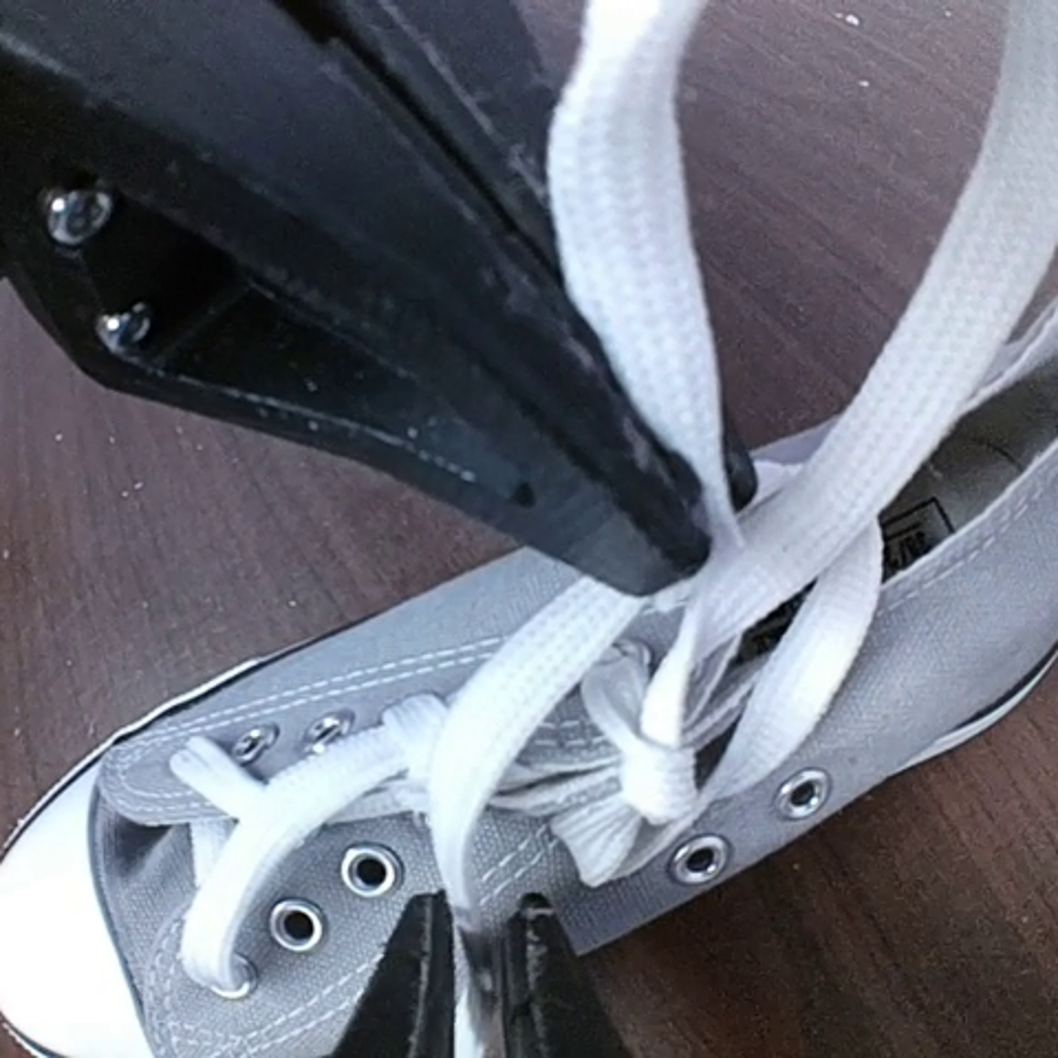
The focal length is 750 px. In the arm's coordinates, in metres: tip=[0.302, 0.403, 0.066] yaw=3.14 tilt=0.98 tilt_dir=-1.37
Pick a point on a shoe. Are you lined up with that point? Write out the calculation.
Shoe: pixel (534, 728)
Spot straight below the gripper: (477, 924)
Offset right in the image: about 0.014 m
Offset up in the image: about 0.020 m
Image right, in the arm's axes = (cos(yaw), sin(yaw)) = (cos(3.14), sin(3.14)) = (-1.000, 0.002)
Image up, in the arm's axes = (-sin(yaw), cos(yaw)) = (-0.002, -1.000)
Move = offset right * image right + offset up * image up = 0.014 * (-1.000, 0.002) + 0.020 * (-0.002, -1.000) = (-0.014, -0.020) m
New position = tip + move = (0.302, 0.403) + (-0.014, -0.020) = (0.288, 0.383) m
Length of the move = sqrt((-0.014)^2 + (-0.020)^2) = 0.024 m
Lined up (within 0.02 m)? 0.024 >= 0.02, so no
